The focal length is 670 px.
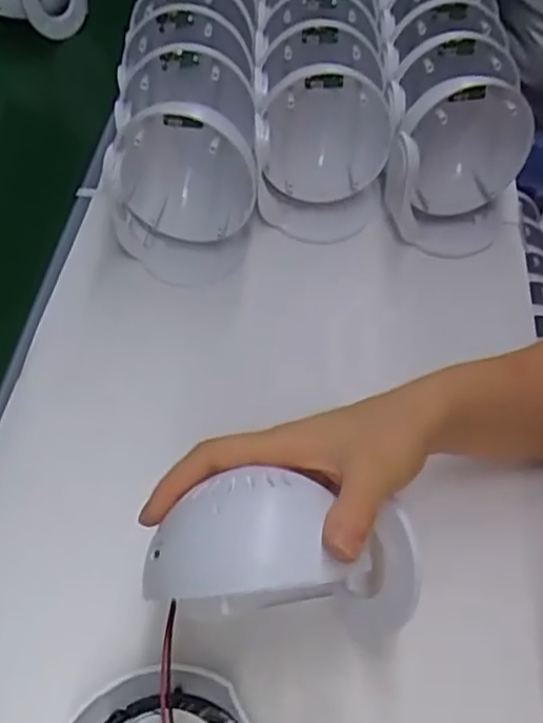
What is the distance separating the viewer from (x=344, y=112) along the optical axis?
52.6 cm

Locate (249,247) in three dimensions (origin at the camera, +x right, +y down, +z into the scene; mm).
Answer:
(-17, -94, 565)

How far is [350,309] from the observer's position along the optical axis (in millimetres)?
575

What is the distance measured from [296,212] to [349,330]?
0.110m

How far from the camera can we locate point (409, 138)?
51.3 centimetres

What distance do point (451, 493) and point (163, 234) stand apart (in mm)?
306

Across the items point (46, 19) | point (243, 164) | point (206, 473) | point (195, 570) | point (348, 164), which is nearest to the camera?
point (195, 570)

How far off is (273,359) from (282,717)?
31.0 centimetres

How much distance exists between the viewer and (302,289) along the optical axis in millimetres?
569

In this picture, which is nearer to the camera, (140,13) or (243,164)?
(243,164)

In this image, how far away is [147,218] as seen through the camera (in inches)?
21.58

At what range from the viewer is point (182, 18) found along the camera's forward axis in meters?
0.558

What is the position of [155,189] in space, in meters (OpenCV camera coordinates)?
(-0.090, -0.133, 0.539)

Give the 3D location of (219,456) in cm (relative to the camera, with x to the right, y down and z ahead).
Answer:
(-2.5, 4.7, 32.9)

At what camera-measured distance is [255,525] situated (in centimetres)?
29.0

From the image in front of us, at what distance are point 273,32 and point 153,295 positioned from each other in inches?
9.57

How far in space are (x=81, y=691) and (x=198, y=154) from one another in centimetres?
44.7

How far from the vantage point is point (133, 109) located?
54.9 cm

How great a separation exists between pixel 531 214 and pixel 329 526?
758 mm

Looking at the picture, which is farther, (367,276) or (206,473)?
(367,276)

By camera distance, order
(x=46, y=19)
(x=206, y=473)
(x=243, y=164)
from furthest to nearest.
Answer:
1. (x=46, y=19)
2. (x=243, y=164)
3. (x=206, y=473)

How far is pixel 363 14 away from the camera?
579 mm
